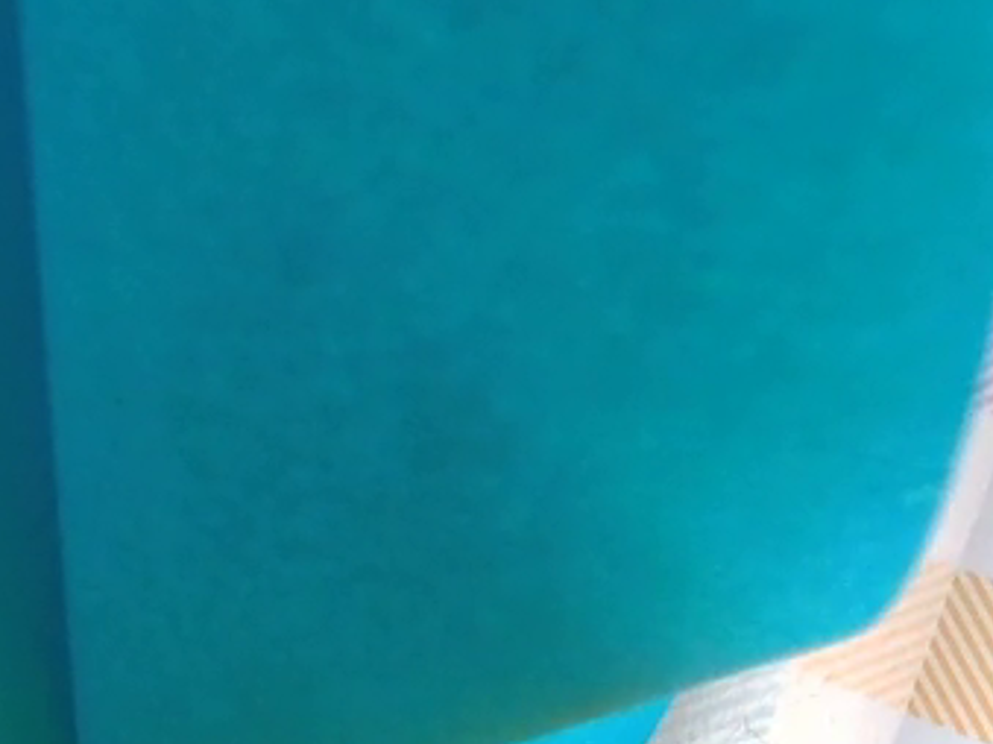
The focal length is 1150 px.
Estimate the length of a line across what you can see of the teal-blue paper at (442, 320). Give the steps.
Actual span ≈ 5.3 cm
Edge pixels: (48, 320), (985, 320)
Span in the image = 985 - 48 = 937 px
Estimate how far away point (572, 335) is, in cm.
6.3
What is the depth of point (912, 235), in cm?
6.3
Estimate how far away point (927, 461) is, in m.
0.071
